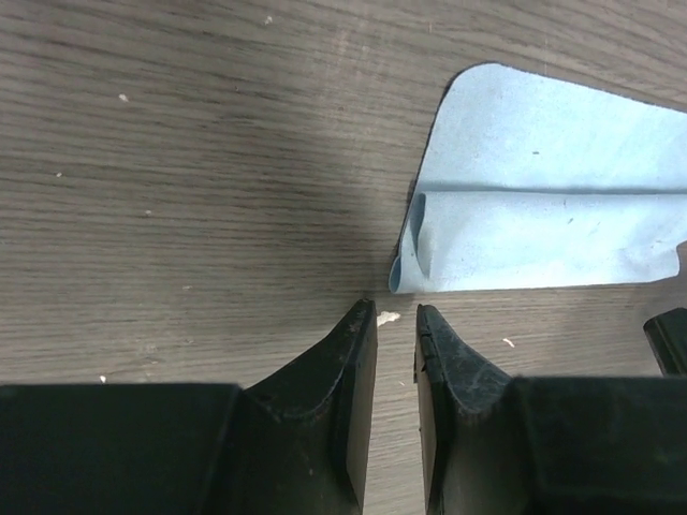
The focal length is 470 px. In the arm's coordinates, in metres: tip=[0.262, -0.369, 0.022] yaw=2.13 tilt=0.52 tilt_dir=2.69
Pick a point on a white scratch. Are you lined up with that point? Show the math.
White scratch: pixel (386, 317)
Spot straight below the gripper: (386, 306)
Offset right in the picture ≈ 0.000 m
Offset up in the picture ≈ -0.005 m
Picture right, in the arm's axes = (cos(yaw), sin(yaw)) = (cos(2.13), sin(2.13)) = (-0.531, 0.848)
Picture up, in the arm's axes = (-sin(yaw), cos(yaw)) = (-0.848, -0.531)
Move = offset right * picture right + offset up * picture up = 0.000 * (-0.531, 0.848) + (-0.005) * (-0.848, -0.531) = (0.004, 0.003) m
New position = tip + move = (0.262, -0.369) + (0.004, 0.003) = (0.266, -0.366) m
Length of the move = sqrt(0.004^2 + 0.003^2) = 0.005 m
Lined up (within 0.02 m)? 0.005 < 0.02, so yes
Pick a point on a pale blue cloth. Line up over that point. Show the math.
Pale blue cloth: pixel (570, 172)
Spot straight below the gripper: (386, 306)
Offset right in the picture ≈ 0.065 m
Offset up in the picture ≈ 0.037 m
Picture right, in the arm's axes = (cos(yaw), sin(yaw)) = (cos(2.13), sin(2.13)) = (-0.531, 0.848)
Picture up, in the arm's axes = (-sin(yaw), cos(yaw)) = (-0.848, -0.531)
Move = offset right * picture right + offset up * picture up = 0.065 * (-0.531, 0.848) + 0.037 * (-0.848, -0.531) = (-0.066, 0.035) m
New position = tip + move = (0.262, -0.369) + (-0.066, 0.035) = (0.196, -0.334) m
Length of the move = sqrt((-0.066)^2 + 0.035^2) = 0.075 m
Already lined up (within 0.02 m)? 0.075 >= 0.02, so no
